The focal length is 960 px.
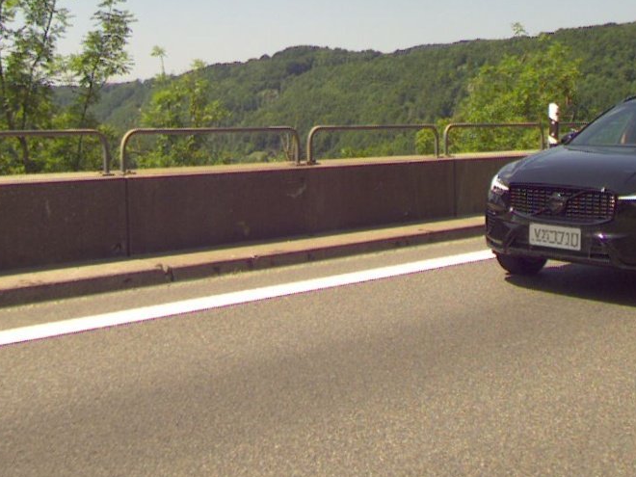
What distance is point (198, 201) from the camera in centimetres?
912

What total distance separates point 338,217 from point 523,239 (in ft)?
9.10

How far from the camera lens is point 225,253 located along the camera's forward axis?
8674mm

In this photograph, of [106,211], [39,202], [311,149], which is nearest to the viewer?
[39,202]

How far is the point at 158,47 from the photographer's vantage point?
2032cm

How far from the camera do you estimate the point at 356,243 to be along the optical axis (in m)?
9.86

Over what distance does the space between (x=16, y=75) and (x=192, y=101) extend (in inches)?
275

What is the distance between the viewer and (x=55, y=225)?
7.98 m

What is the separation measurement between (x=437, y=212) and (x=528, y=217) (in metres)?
3.56

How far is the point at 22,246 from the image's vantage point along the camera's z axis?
778cm

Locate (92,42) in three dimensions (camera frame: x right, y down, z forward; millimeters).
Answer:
(-3772, -3105, 15436)

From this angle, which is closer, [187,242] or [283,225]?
[187,242]

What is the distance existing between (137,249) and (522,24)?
633 inches

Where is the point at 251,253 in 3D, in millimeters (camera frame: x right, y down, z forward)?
(-612, 136, 8795)

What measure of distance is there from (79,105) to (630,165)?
10197mm

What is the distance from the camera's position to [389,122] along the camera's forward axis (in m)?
11.4

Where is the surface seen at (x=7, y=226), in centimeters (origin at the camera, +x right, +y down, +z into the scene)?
(-254, -8, 765)

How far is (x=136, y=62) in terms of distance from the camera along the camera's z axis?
16.0 meters

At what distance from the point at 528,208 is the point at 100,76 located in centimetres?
971

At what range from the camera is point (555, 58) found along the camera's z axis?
21.9m

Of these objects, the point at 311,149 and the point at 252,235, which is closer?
the point at 252,235

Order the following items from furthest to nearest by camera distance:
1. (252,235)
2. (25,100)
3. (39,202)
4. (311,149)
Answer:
(25,100)
(311,149)
(252,235)
(39,202)

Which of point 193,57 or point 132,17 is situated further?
point 193,57
